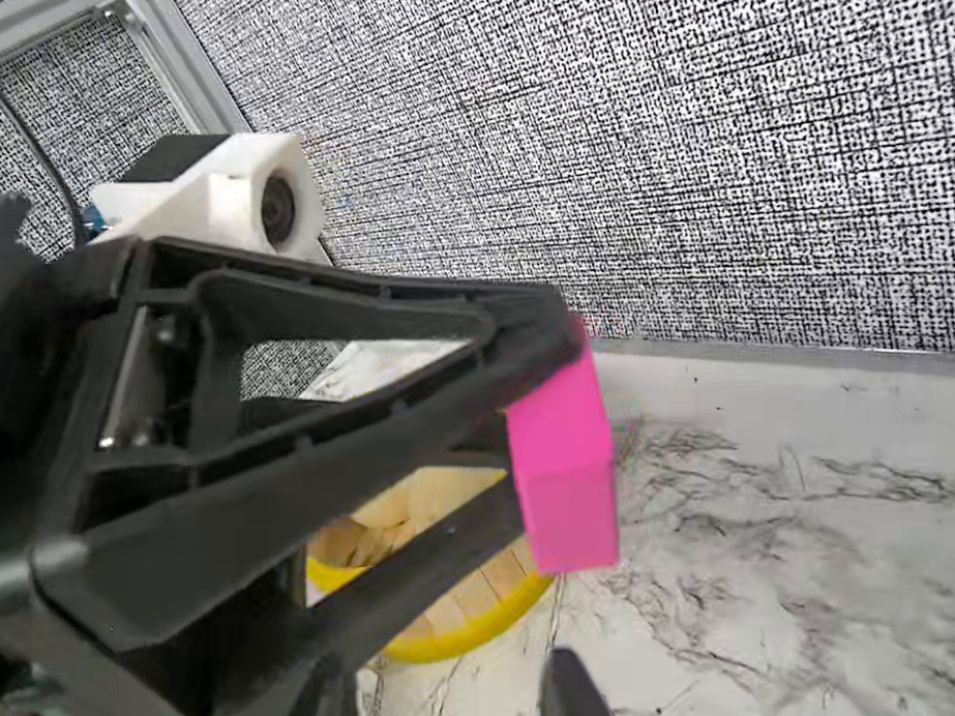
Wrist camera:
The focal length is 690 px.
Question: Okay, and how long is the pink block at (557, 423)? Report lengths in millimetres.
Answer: 31mm

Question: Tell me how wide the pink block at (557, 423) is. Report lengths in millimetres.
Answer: 15mm

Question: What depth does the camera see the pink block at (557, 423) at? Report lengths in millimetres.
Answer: 108mm

